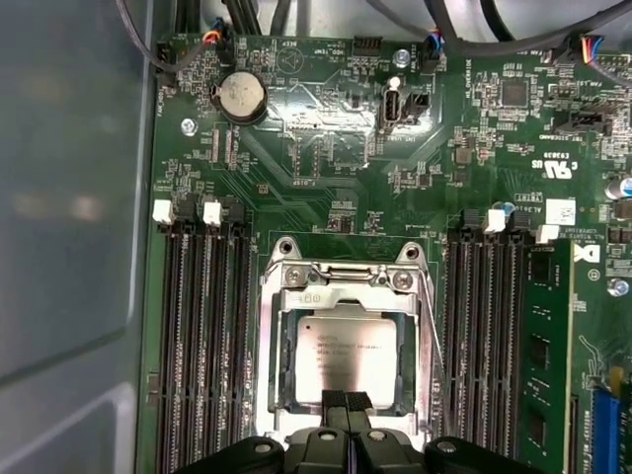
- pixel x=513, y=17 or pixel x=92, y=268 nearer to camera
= pixel x=92, y=268
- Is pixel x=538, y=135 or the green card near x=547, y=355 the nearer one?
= green card near x=547, y=355
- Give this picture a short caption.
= Gripper over an open computer's motherboard
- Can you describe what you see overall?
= I'm looking down at a green motherboard inside a grey metal case, with a silver processor in a metal socket frame near the middle. Dark memory slots stand on both sides of it, and a green memory module is fitted on the right. Cables run along the top, and my black gripper reaches in from the bottom edge.
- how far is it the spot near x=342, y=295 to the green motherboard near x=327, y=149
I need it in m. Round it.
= 0.07
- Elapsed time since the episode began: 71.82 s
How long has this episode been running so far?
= 71.82 s
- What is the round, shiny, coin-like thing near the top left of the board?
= It looks like a coin cell battery in a black holder.
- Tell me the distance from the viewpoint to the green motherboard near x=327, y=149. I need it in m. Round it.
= 0.18
